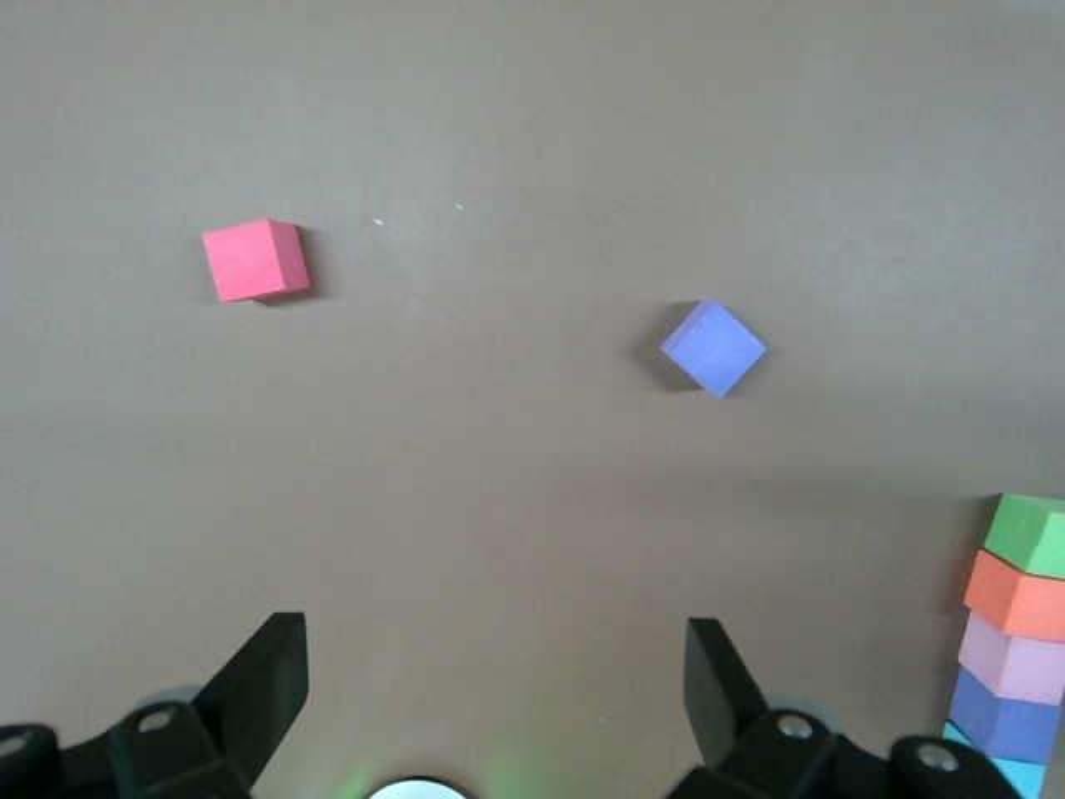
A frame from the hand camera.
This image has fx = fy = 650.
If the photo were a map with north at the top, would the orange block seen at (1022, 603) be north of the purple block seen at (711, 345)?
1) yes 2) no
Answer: 2
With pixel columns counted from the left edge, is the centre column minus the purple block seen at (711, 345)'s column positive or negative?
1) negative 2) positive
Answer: 1
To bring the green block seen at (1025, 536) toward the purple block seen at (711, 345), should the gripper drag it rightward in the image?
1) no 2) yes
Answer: 1
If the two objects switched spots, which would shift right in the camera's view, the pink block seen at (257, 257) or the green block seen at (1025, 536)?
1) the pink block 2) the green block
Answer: 1
